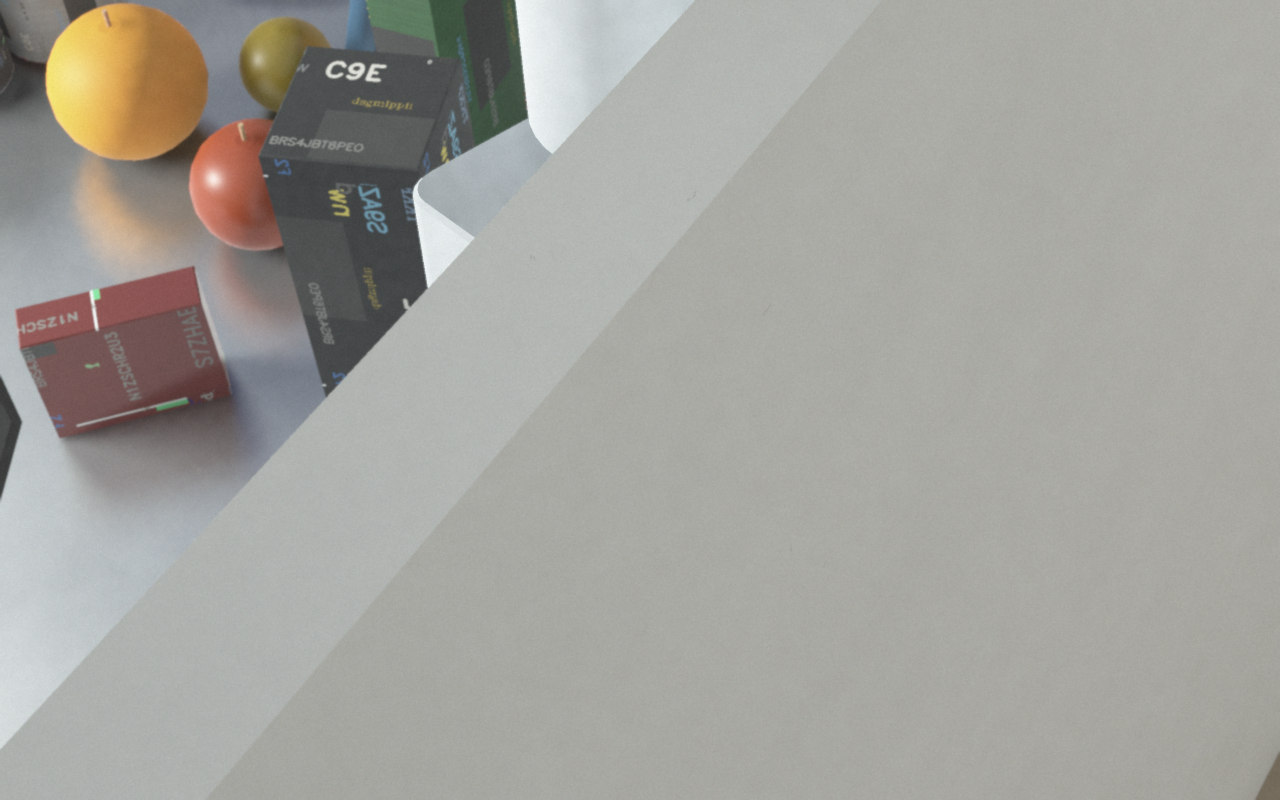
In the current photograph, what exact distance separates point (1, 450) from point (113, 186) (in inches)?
12.42

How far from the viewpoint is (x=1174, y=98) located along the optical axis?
1.323 feet

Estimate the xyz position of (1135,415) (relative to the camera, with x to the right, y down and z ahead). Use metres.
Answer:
(0.121, 0.004, 0.500)

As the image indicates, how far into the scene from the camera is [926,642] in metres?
0.40

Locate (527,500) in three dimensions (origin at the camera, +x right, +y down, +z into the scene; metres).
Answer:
(-0.012, 0.011, 0.218)

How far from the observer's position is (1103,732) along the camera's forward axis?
67.0 cm

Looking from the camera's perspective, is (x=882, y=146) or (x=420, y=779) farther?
(x=882, y=146)

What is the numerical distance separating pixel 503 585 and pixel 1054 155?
6.33 inches

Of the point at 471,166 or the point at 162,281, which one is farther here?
the point at 162,281

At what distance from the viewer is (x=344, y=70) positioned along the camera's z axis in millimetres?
832

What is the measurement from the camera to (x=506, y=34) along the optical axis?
39.99 inches

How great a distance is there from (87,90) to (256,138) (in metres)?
0.10

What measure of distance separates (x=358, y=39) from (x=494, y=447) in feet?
3.17

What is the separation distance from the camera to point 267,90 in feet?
3.60

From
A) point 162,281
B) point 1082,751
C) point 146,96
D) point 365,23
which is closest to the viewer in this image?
point 1082,751

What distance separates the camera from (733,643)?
0.30 metres

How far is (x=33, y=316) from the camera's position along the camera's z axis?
3.121 feet
